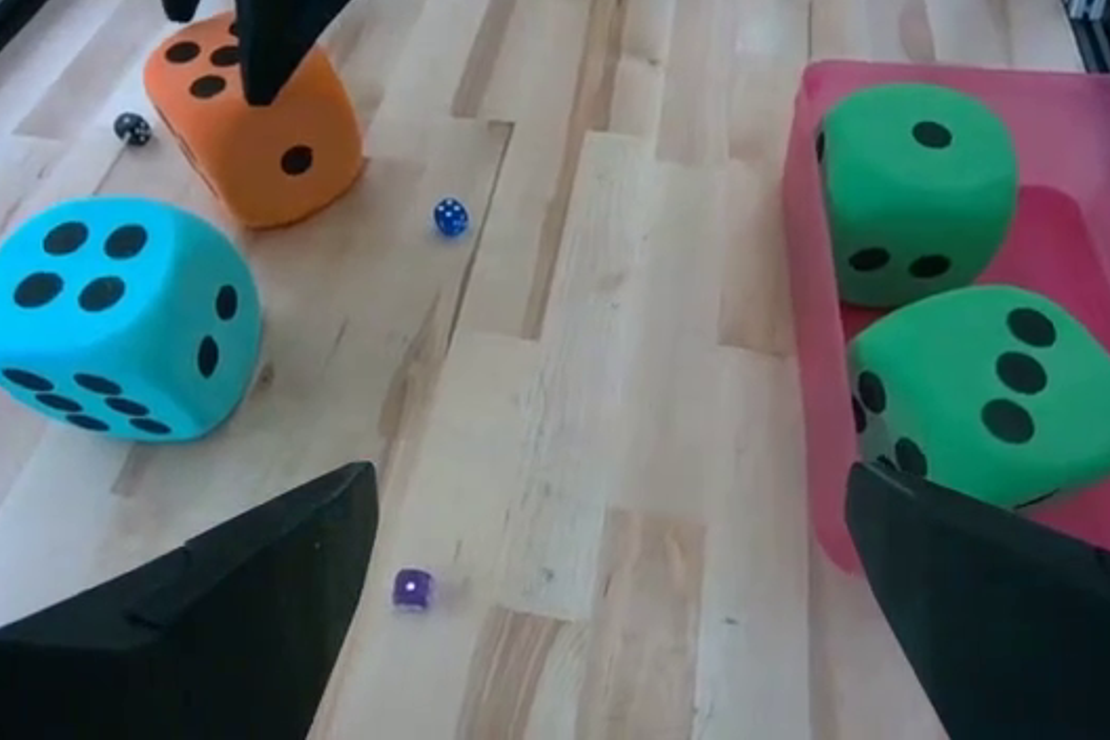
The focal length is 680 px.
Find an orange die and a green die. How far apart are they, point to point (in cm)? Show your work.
Orange die: pixel (276, 154), depth ≈ 33.7 cm
Green die: pixel (995, 406), depth ≈ 22.9 cm
Gap in the image plane ≈ 31.1 cm
Depth gap = 33.7 - 22.9 = 10.8 cm
Distance = sqrt(gap in the image plane^2 + depth gap^2) = sqrt(31.1^2 + 10.8^2) = 32.9 cm
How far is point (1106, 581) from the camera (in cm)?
6.7
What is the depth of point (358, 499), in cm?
9.8
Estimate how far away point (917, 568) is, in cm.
9.0
